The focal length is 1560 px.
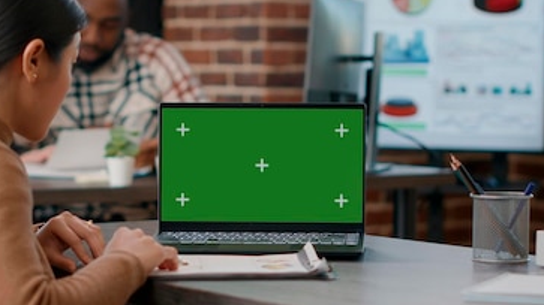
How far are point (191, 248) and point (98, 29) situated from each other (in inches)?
82.7

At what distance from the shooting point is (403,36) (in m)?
5.10

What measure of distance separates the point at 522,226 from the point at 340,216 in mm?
312

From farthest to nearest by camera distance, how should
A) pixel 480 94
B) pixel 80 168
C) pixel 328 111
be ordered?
pixel 480 94, pixel 80 168, pixel 328 111

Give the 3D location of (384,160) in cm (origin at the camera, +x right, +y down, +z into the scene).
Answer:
(39, 3, 539)

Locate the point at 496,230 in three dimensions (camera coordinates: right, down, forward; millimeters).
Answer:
(365, 128, 2543)

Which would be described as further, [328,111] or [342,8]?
[342,8]

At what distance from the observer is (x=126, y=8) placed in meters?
4.65

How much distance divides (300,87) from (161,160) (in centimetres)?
261

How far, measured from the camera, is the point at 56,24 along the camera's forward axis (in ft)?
7.47

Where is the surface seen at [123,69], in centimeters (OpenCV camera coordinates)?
(-45, -25, 468)

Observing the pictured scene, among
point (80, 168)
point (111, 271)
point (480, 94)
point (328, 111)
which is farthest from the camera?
point (480, 94)

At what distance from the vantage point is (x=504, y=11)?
5.01 metres

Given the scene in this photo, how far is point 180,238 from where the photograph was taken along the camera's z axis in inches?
105

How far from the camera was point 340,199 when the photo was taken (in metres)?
2.67

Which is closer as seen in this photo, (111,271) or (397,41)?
(111,271)

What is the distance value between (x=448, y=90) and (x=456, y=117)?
0.30 feet

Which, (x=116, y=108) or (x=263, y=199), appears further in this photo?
(x=116, y=108)

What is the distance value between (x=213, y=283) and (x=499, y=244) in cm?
53

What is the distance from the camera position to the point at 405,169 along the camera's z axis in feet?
15.1

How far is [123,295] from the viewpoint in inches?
86.3

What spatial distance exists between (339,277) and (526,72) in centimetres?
279

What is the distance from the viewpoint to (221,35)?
535 cm
